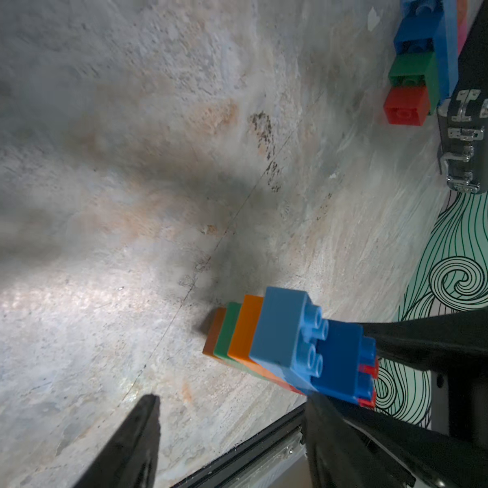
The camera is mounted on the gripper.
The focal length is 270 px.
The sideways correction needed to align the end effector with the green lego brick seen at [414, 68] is 163 millimetres to the right.
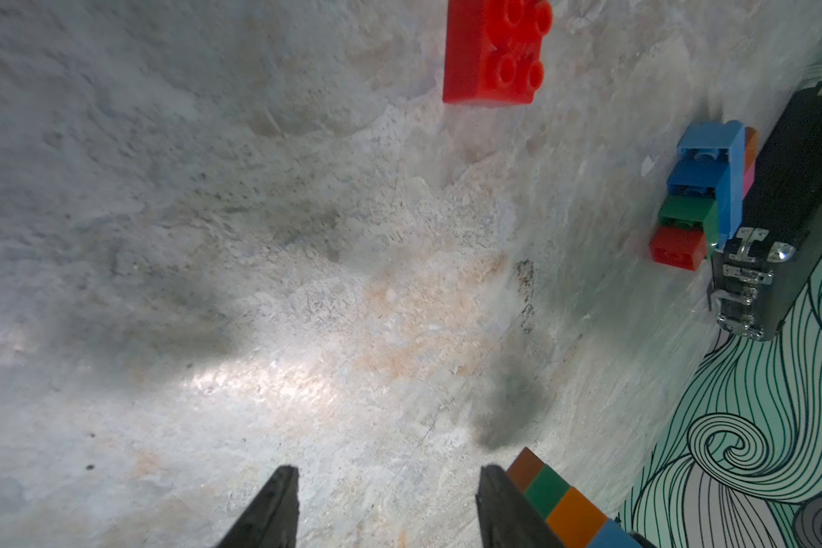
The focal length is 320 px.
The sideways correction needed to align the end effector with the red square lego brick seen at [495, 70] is 37 millimetres to the right.
